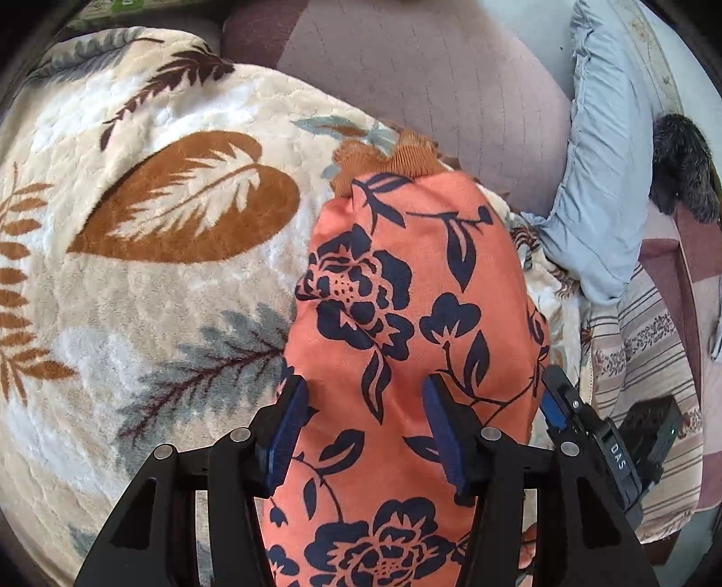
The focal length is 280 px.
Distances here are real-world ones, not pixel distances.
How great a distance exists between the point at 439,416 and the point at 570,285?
494mm

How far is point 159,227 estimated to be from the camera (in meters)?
0.138

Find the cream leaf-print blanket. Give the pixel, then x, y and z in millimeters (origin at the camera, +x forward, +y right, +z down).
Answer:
(158, 271), at (136, -123, -21)

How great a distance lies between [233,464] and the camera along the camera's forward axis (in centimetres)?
6.1

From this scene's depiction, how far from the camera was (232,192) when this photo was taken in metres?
0.165

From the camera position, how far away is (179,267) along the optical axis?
14.3cm

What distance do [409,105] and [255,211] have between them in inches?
7.75

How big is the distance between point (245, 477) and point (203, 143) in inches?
8.33

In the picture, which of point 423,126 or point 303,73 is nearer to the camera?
point 303,73

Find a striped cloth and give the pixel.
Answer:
(640, 362)

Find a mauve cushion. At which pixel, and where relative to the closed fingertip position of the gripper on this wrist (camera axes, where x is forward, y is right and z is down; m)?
(428, 90), offset (0.090, 0.067, -0.256)

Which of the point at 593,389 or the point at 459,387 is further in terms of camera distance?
the point at 593,389

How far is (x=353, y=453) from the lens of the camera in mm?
103

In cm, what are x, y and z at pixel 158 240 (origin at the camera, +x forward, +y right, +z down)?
(13.7, -12.7, -4.0)

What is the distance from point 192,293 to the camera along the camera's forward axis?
14.6 cm

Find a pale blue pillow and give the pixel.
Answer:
(604,180)

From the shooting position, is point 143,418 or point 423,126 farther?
point 423,126

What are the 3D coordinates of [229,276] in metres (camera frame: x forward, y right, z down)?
(0.158, -0.082, -0.018)

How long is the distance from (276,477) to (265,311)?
0.375 feet

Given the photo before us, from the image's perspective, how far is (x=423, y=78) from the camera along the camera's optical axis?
21.0cm

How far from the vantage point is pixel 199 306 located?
0.482 feet
